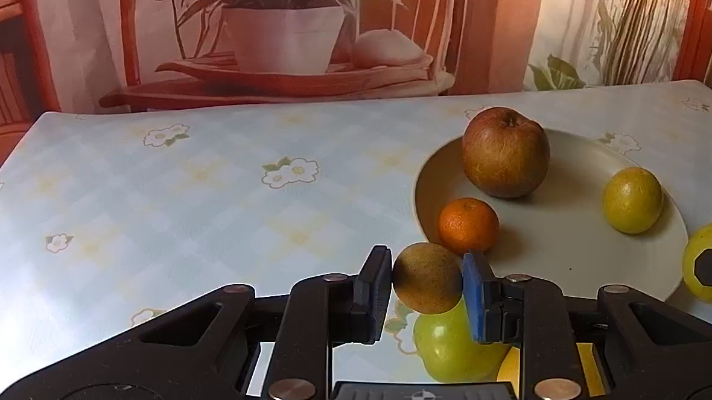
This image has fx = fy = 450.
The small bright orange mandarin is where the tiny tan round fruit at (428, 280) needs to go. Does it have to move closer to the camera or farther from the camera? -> Farther
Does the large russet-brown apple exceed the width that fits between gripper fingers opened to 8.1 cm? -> No
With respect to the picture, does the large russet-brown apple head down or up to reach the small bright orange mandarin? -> Down
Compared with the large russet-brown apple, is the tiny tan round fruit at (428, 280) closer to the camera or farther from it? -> Closer
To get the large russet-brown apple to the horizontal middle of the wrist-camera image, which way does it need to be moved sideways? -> Left
